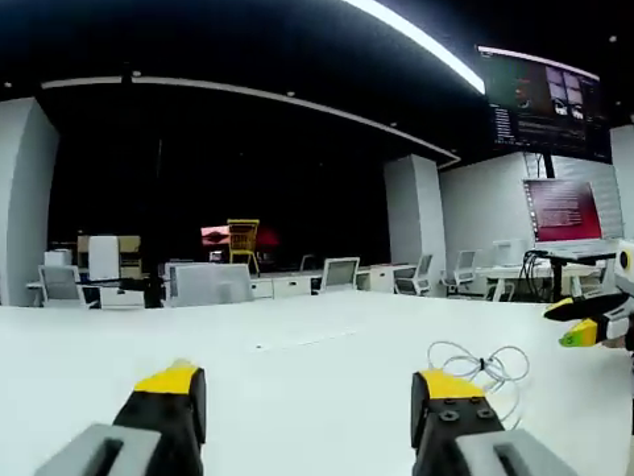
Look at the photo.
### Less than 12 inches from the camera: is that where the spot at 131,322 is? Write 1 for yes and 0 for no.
0

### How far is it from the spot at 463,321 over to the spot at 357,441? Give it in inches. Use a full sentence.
The spot at 357,441 lies at a distance from the spot at 463,321 of about 19.7 inches.

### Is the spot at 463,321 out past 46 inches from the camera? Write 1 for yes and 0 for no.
0

